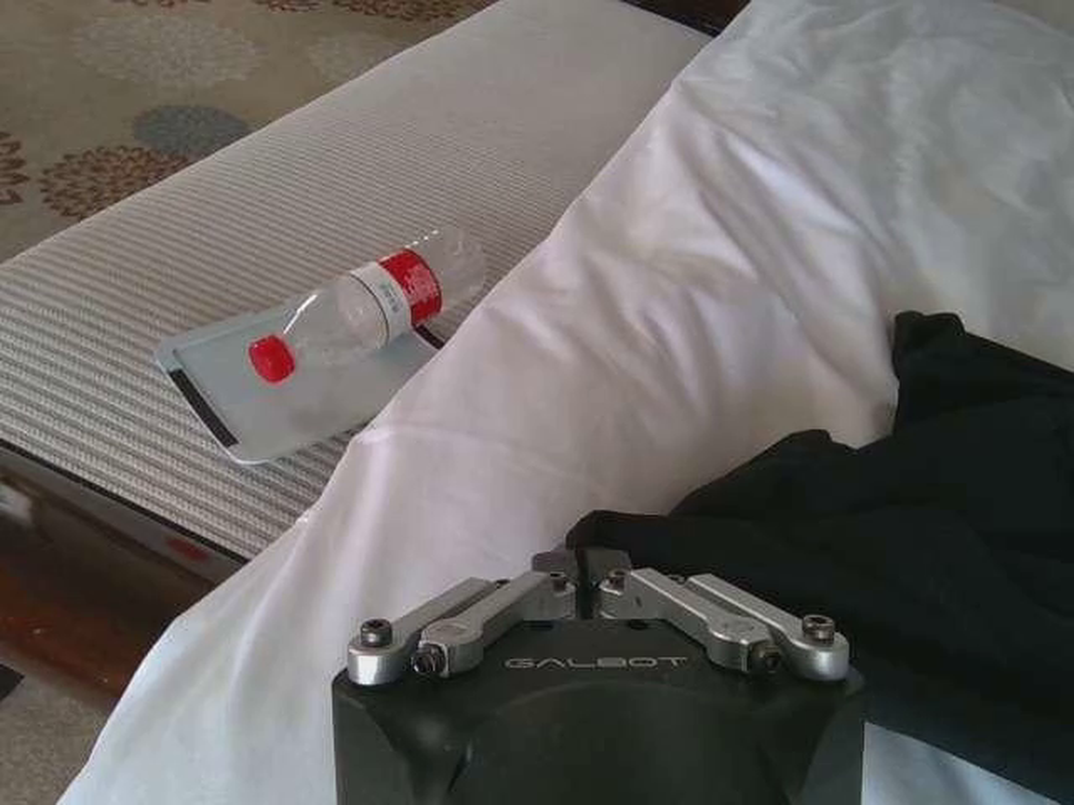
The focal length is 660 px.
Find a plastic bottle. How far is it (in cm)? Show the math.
Position in the image: (375, 302)
Edge pixels: (349, 272), (384, 343)
Apparent size = √((384 − 349)² + (343 − 272)²) = 79 px
True size ≈ 5.8 cm
Depth = focal length × true size / apparent size = 660 × 5.8 / 79 = 48.5 cm
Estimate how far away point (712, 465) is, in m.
0.292
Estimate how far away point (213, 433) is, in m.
0.442
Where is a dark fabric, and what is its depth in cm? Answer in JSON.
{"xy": [927, 537], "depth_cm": 24.4}
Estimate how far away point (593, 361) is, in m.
0.308
